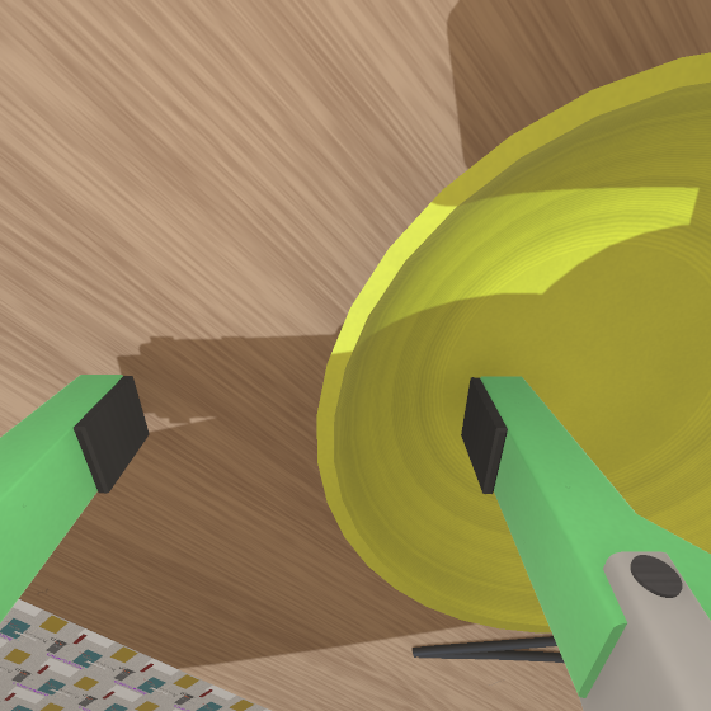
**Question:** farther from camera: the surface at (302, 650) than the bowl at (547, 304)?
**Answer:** yes

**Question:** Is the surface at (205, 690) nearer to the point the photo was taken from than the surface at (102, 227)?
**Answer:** no

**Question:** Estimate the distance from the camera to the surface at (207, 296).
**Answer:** approx. 8.6 cm

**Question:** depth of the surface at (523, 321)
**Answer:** approx. 8.6 cm

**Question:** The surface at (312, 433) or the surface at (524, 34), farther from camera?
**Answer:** the surface at (312, 433)

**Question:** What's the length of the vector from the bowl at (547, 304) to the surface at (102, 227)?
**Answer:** approx. 9.1 cm

